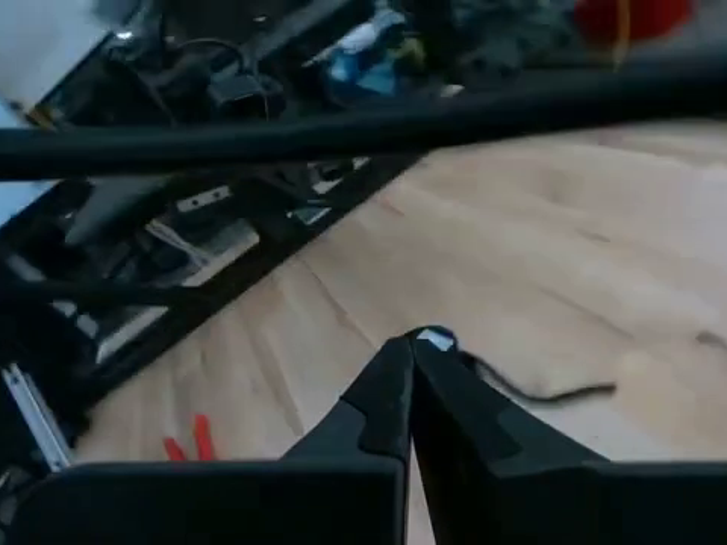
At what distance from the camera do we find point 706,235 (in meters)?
0.343

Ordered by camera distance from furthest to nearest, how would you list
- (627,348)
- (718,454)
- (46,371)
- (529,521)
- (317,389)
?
1. (46,371)
2. (317,389)
3. (627,348)
4. (718,454)
5. (529,521)

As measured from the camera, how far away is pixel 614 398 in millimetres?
291

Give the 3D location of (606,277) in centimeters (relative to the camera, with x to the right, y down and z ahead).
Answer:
(18.1, 0.4, 36.2)

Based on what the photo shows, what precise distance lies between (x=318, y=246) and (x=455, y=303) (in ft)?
0.916

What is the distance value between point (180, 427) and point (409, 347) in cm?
48.1

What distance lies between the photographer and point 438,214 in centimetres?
56.0

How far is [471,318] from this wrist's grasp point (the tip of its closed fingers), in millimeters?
308

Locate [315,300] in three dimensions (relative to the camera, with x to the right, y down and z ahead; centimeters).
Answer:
(-5.4, 3.2, 56.1)

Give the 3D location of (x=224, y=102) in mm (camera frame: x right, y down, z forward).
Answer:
(-125, -153, 440)

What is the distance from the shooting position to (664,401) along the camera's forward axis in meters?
0.274

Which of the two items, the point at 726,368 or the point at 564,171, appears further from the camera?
the point at 564,171

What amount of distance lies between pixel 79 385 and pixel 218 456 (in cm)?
33.7

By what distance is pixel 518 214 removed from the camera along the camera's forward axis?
0.481 metres

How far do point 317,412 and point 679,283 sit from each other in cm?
29.1

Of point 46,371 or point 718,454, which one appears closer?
point 718,454

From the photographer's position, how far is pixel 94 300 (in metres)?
0.619

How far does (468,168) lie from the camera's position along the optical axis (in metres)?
0.604

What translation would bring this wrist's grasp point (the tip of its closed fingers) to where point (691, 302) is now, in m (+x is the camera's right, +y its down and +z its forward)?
(0.200, 0.000, 0.202)

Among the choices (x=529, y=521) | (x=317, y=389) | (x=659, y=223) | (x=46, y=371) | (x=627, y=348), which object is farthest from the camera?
(x=46, y=371)

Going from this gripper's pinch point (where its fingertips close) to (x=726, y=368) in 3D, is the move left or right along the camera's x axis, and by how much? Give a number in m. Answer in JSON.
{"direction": "right", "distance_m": 0.192}

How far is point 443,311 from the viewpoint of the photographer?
0.432 meters

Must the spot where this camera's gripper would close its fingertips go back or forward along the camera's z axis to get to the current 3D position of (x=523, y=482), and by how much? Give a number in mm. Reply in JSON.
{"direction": "back", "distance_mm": 61}

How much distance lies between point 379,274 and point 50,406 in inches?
18.33

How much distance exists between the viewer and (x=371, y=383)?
0.266 feet

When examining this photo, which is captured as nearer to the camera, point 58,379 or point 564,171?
point 564,171
